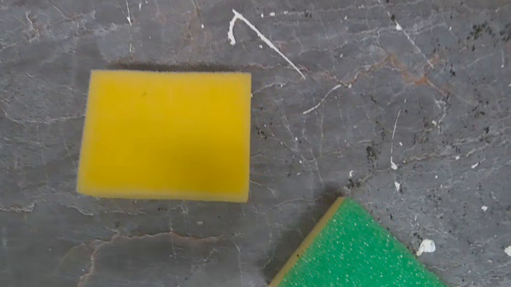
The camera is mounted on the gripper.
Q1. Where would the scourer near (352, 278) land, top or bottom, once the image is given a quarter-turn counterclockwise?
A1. Top.

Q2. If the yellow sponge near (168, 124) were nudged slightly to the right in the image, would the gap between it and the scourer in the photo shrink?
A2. Yes.

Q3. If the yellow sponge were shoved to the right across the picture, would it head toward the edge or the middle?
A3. The middle.

